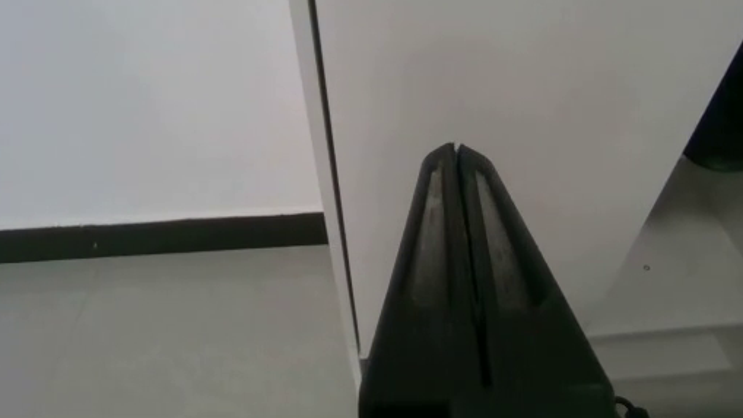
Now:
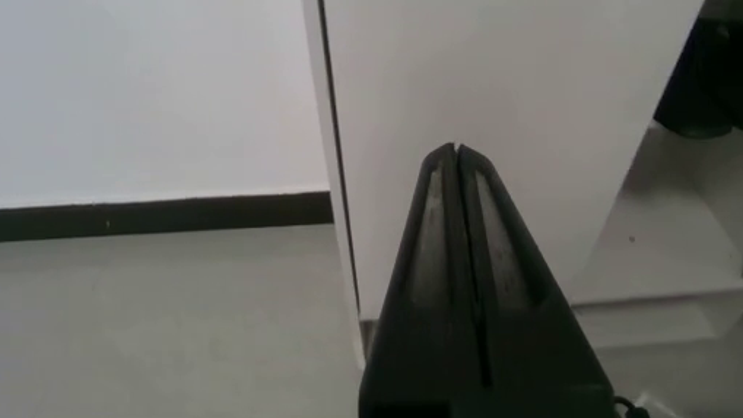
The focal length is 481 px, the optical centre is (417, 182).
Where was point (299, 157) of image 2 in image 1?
[296, 177]
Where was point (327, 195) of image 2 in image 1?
[322, 214]
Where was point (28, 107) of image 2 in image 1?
[9, 127]
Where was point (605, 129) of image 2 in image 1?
[627, 169]
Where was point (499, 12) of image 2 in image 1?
[515, 48]
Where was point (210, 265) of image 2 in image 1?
[203, 289]
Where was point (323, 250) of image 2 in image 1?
[319, 272]
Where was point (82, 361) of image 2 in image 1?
[65, 394]
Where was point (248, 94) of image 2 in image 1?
[242, 113]
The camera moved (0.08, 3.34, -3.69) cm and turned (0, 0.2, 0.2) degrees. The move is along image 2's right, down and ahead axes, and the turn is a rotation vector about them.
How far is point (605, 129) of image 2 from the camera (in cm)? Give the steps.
Same point in image 1: (627, 169)
Lens distortion: small
Corrected for the turn = (627, 169) rotated by (0, -0.2, -0.2) degrees = (625, 168)
Shift in y = 168 − 129 = 39 px
Pixels from centre = 168 − 182 = -14 px
Depth = (focal length × move down − pixels from centre × move ahead) / shift = (481 × 3.34 − (-14) × (-3.69)) / 39 = (1606.54 − 51.66) / 39 = 1554.88 / 39 = 39.9 cm
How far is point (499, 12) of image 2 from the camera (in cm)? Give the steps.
Same point in image 1: (515, 48)
Lens distortion: small
Corrected for the turn = (515, 48) rotated by (0, -0.2, -0.2) degrees = (513, 48)
Shift in y = 48 − 12 = 36 px
Pixels from centre = 48 − 182 = -134 px
Depth = (focal length × move down − pixels from centre × move ahead) / shift = (481 × 3.34 − (-134) × (-3.69)) / 36 = (1606.54 − 494.46) / 36 = 1112.08 / 36 = 30.9 cm
